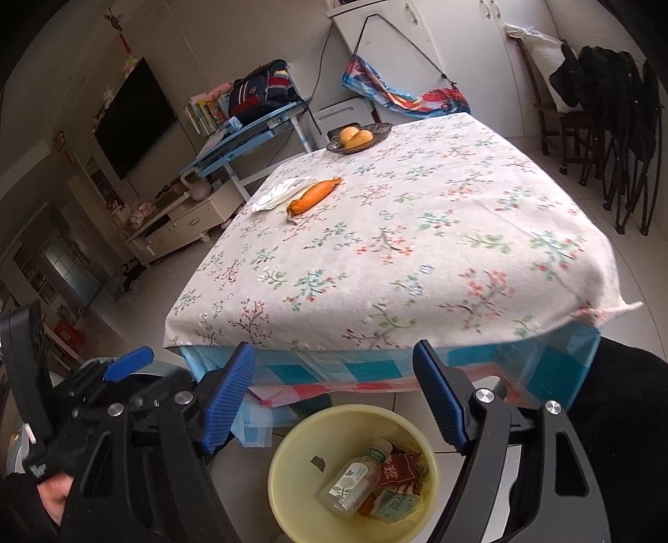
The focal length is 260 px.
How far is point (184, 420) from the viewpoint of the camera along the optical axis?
0.058m

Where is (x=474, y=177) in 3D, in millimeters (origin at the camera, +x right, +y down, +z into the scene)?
(158, -115, 239)

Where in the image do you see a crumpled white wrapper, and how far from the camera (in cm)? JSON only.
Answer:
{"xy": [278, 194], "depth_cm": 41.8}

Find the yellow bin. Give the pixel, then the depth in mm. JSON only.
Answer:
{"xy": [292, 468], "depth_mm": 295}

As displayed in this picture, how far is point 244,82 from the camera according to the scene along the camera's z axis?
3.192 ft

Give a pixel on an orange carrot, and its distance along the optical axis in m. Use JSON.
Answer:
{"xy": [315, 194], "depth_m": 0.345}

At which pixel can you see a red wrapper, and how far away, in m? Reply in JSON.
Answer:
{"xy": [397, 470], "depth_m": 0.358}

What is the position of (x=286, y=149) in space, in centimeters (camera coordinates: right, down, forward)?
(-31.6, -86.4, 151.5)

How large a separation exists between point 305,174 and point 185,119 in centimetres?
178.0

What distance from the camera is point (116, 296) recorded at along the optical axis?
92.04 inches

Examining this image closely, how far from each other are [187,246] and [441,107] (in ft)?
7.268

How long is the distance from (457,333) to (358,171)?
1.005 feet

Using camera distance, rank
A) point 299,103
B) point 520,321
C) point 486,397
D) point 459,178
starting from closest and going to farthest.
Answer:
point 486,397, point 520,321, point 459,178, point 299,103

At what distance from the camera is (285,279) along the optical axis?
246 millimetres

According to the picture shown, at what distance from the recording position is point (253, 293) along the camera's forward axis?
0.815 ft

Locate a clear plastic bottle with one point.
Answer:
(351, 485)

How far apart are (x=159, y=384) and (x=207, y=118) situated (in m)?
1.763

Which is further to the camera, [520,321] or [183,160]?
[183,160]

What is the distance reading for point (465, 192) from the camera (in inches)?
8.92

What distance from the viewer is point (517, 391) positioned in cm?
21.0

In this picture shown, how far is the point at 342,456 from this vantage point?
1.304ft

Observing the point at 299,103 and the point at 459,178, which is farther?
the point at 299,103
